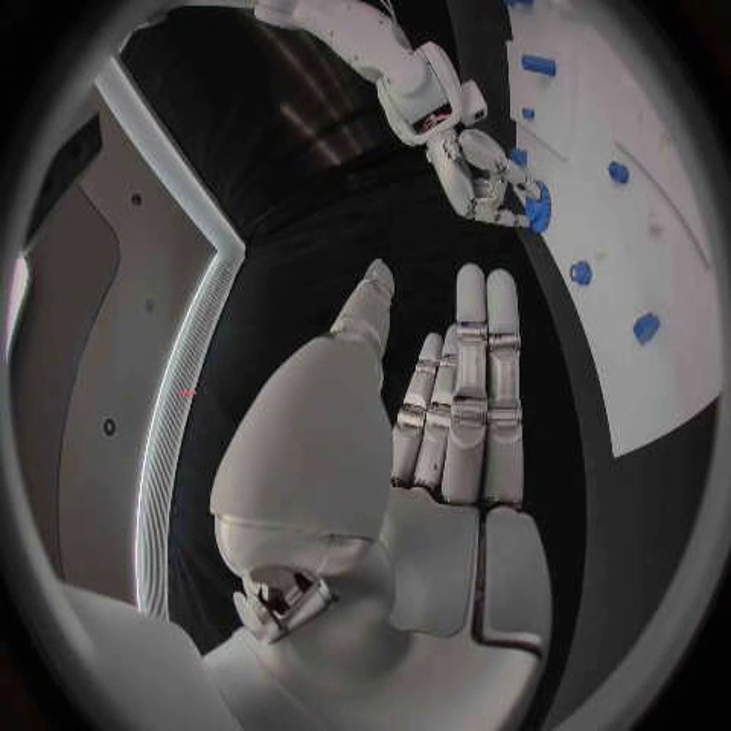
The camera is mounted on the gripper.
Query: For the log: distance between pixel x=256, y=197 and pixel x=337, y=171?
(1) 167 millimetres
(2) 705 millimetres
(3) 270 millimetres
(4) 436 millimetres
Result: 2
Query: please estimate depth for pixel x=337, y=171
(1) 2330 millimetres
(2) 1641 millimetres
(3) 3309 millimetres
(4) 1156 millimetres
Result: 4
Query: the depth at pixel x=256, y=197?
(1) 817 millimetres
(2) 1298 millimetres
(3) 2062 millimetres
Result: 2
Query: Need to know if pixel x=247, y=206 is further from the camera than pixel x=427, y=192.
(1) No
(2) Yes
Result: 2
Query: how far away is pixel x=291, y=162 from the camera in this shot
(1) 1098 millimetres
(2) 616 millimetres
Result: 1
